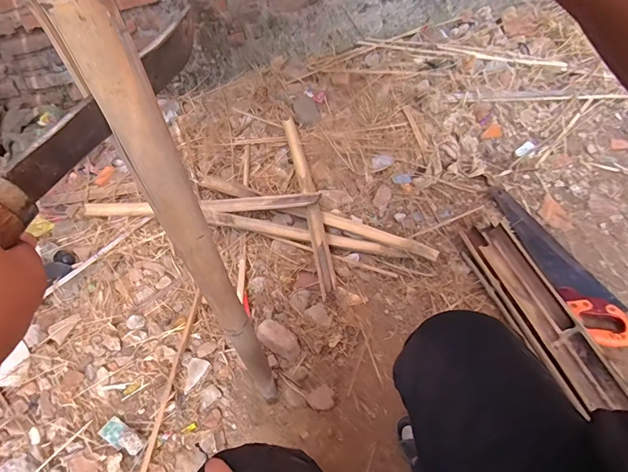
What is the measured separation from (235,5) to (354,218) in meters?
0.990

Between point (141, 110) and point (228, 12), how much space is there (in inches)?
57.67

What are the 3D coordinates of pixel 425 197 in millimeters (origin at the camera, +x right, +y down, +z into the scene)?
(329, -113, 1206)

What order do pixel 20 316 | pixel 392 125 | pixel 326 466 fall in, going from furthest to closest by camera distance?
1. pixel 392 125
2. pixel 326 466
3. pixel 20 316

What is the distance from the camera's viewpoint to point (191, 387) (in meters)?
0.865

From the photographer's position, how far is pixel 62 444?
0.784 m

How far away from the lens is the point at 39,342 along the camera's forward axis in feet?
2.915

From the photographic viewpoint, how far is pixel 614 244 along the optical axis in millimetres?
1143

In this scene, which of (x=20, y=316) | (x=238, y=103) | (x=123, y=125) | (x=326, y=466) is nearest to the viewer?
(x=20, y=316)

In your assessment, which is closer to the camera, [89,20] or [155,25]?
[89,20]

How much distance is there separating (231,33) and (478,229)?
46.32 inches

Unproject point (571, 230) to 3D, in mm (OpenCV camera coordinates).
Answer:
(713, -11, 1159)

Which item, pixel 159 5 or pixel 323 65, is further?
pixel 323 65

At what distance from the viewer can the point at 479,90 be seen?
4.848 ft

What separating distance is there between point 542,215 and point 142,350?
1158mm

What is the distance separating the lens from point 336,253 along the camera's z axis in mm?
1058

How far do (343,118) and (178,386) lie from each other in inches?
39.64

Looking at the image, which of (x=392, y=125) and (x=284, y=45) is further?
(x=284, y=45)

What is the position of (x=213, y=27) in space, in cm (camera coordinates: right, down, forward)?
(-39.0, -79.8, 148.7)

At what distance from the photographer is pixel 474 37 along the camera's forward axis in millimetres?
1744

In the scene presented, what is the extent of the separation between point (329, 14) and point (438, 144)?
0.768 m

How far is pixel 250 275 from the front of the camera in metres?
1.044

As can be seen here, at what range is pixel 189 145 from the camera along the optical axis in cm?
134.7
